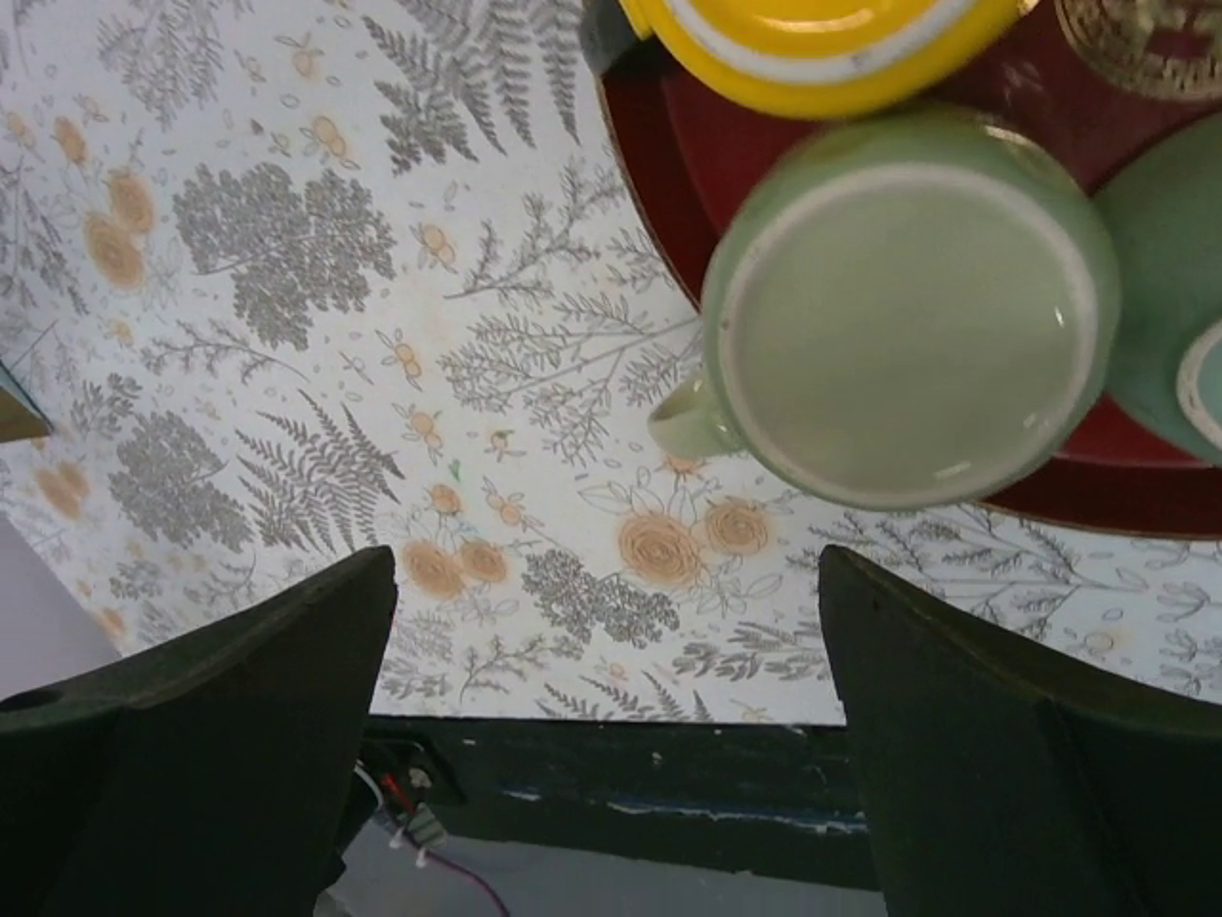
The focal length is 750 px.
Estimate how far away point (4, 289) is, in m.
0.456
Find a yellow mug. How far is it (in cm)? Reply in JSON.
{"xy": [821, 39], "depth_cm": 13.4}
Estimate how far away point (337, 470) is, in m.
0.409
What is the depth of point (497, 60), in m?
0.253
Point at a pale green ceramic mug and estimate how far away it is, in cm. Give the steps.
Position in the image: (915, 316)
Edges: (714, 252), (1107, 365)
Size in pixels = √((1107 − 714)² + (365 − 252)²) = 409 px
Actual size ≈ 7.9 cm
Distance = focal length × actual size ÷ size in pixels = 750 × 7.9 ÷ 409 = 14.5 cm
